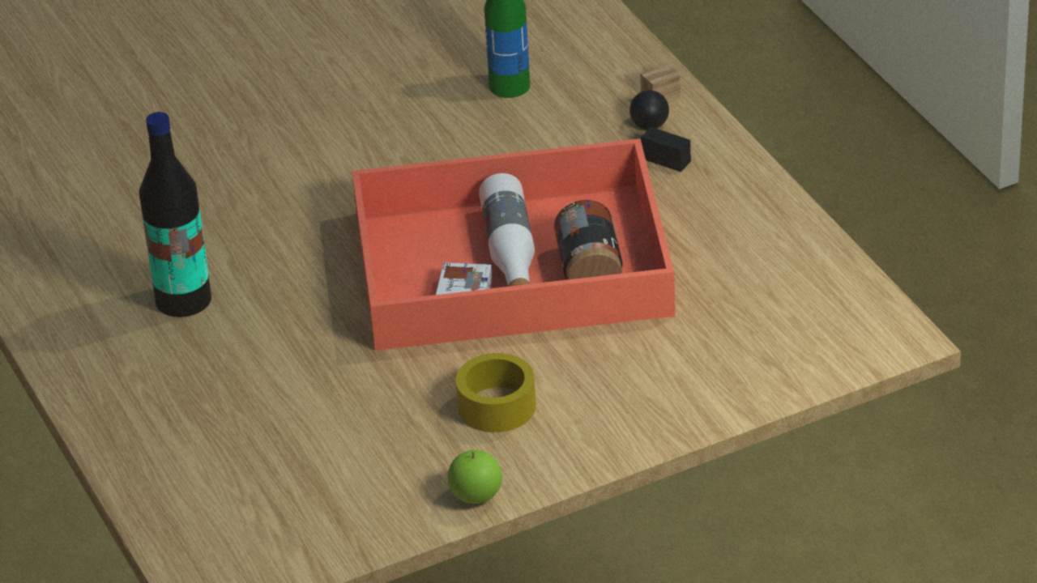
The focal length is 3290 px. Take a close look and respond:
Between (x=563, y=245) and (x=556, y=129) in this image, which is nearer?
(x=563, y=245)

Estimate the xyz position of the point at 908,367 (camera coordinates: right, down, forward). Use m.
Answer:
(0.504, 0.098, 4.249)

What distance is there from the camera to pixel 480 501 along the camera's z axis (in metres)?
4.065

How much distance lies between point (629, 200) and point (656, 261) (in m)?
0.157

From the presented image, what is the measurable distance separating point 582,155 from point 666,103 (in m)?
0.190

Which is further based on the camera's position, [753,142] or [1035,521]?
[1035,521]

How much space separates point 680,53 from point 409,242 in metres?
1.936

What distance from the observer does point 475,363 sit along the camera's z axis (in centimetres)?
422.3

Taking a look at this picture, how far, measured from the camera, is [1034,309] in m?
5.683

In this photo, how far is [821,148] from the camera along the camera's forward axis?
607.6 cm

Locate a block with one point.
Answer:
(663, 82)

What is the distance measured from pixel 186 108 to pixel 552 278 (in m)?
0.683

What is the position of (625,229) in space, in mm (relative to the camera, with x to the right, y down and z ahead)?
(147, -85, 4499)

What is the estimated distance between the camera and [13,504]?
17.783 ft

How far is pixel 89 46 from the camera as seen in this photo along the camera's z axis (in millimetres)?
4913

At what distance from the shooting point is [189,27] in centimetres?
494.1

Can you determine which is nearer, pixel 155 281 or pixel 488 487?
pixel 488 487

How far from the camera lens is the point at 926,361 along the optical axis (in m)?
4.256
